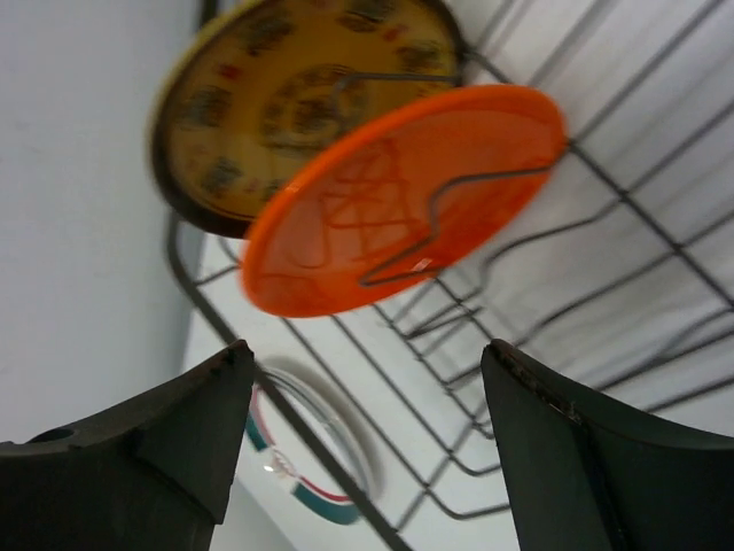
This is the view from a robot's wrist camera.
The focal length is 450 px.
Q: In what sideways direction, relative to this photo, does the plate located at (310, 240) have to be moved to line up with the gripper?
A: Right
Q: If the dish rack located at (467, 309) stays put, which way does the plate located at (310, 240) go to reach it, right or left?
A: Right
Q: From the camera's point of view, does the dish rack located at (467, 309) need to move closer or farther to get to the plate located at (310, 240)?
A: Closer
